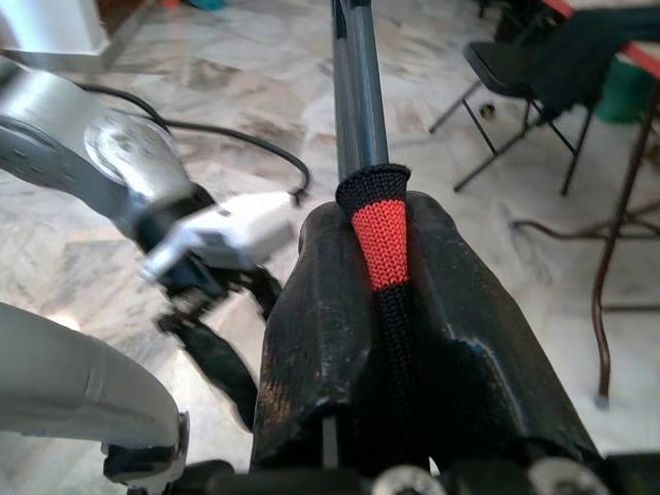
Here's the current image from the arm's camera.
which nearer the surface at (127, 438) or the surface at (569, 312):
The surface at (127, 438).
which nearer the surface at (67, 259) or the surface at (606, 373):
The surface at (606, 373).
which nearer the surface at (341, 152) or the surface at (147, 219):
The surface at (341, 152).
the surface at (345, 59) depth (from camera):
101 mm.
